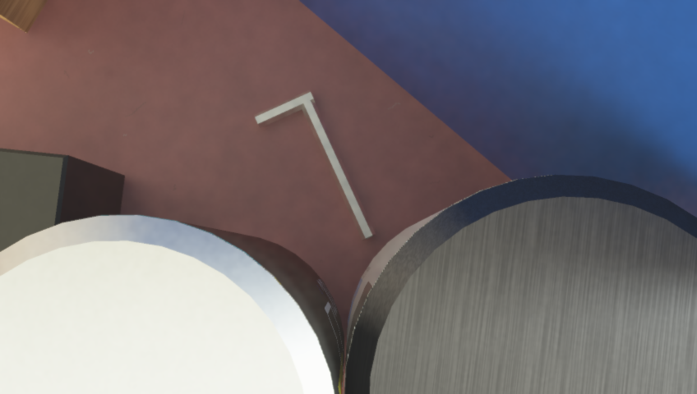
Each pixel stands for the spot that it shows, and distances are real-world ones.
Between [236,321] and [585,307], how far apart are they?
56 mm

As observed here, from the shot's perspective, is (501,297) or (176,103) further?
(176,103)

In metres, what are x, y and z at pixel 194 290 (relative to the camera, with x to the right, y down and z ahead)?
(-0.023, 0.014, 0.118)

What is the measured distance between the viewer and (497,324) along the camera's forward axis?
0.425 ft

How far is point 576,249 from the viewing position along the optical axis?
0.428ft

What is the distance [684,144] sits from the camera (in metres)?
0.130

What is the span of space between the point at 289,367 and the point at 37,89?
0.536 ft

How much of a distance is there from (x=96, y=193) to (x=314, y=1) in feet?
0.268

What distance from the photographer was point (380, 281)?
0.134 m

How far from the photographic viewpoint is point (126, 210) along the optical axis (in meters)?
0.241

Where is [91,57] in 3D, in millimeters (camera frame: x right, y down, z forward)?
(-78, -43, 245)

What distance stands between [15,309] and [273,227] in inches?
4.95

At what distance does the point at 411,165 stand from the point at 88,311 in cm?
13.9

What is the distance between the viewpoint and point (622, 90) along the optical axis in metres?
0.130

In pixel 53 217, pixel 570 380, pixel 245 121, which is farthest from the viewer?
pixel 245 121

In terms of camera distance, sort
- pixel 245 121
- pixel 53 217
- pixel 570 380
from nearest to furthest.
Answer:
pixel 570 380
pixel 53 217
pixel 245 121

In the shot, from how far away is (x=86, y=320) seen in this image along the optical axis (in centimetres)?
11.8

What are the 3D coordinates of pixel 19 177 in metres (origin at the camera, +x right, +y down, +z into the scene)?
(-0.078, -0.005, 0.192)

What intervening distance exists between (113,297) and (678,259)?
8.9 cm

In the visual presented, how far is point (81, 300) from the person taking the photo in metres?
0.118

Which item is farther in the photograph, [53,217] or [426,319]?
[53,217]

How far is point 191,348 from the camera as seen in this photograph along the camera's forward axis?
0.118 m
